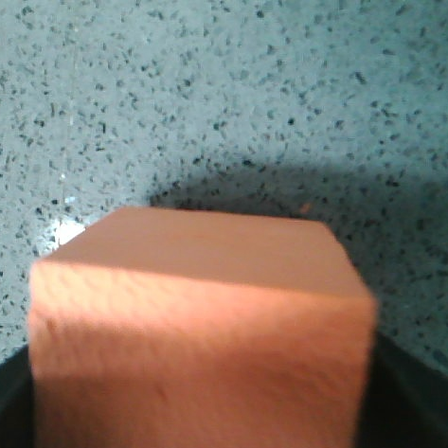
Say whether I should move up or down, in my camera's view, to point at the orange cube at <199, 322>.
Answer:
Up
